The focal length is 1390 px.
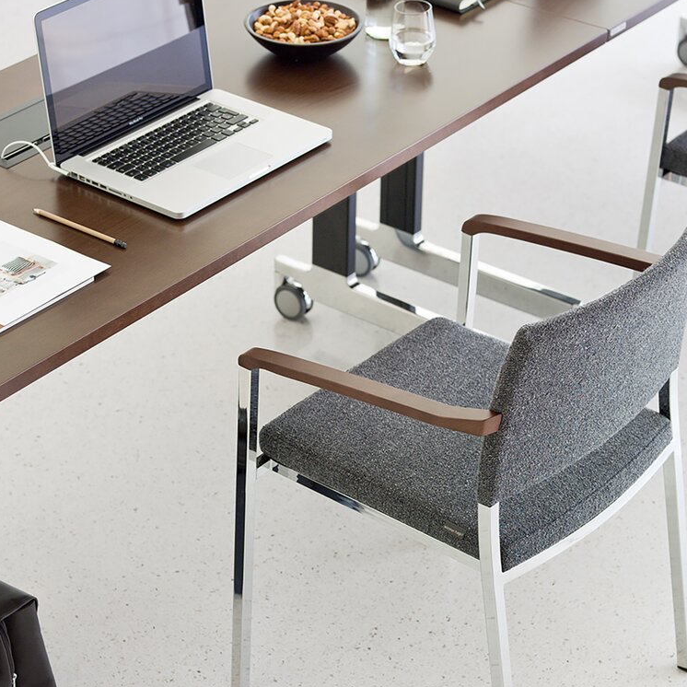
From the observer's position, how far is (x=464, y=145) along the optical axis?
12.4ft

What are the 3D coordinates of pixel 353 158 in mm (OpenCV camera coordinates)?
(15, -291, 2191)

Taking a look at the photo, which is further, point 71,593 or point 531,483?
point 71,593

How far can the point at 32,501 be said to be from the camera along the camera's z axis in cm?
262

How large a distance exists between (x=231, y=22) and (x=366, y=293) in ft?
2.24

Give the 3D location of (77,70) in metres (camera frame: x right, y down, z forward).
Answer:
(-0.40, -0.41, 2.09)

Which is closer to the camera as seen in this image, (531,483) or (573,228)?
(531,483)

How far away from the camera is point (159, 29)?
2.20 m

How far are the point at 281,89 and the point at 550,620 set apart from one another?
1019mm

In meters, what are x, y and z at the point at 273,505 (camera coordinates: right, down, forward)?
(-0.13, 0.31, 2.63)

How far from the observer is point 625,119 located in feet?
12.9

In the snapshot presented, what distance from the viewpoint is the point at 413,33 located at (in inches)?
95.9

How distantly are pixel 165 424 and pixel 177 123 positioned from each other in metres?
0.80

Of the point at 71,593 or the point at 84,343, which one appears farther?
the point at 71,593

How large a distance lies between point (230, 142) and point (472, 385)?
54 centimetres

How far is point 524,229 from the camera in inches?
85.4

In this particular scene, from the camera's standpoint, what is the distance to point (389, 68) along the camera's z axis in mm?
2473

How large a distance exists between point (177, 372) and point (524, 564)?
1282mm

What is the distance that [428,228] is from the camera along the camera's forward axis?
3.44 meters

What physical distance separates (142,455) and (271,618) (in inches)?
20.3

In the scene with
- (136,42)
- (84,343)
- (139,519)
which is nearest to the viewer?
(84,343)

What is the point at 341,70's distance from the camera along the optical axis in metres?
2.46

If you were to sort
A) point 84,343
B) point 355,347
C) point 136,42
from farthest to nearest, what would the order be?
1. point 355,347
2. point 136,42
3. point 84,343
